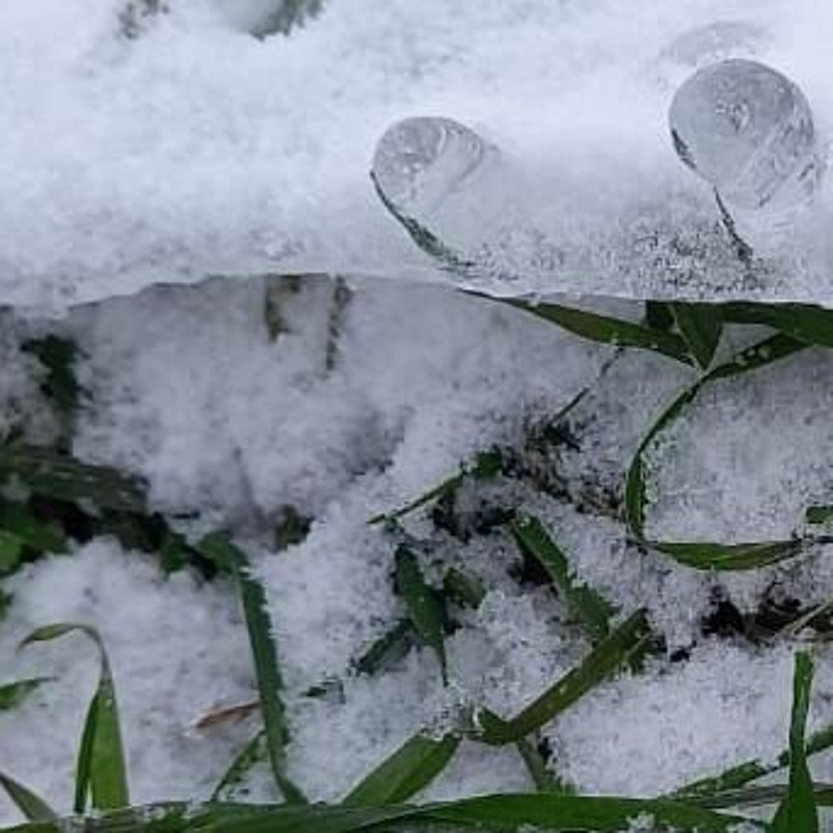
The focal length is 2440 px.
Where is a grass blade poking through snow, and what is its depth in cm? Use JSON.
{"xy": [259, 656], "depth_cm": 31.6}
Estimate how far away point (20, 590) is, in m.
0.333
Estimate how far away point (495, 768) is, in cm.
30.8
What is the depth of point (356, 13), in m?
0.351
